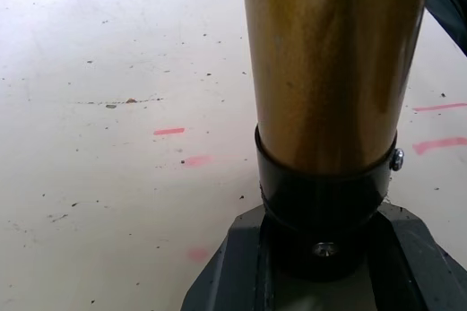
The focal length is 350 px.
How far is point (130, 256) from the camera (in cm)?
9.9
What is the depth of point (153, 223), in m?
0.106
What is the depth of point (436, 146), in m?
0.128
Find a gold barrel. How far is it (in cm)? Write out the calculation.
Location: (348, 114)
Endpoints: (253, 68), (408, 68)
Apparent span = 408 - 253 = 155 px
Physical span ≈ 2.6 cm
Depth = focal length · physical span / apparent span = 350 · 2.6 / 155 = 5.9 cm
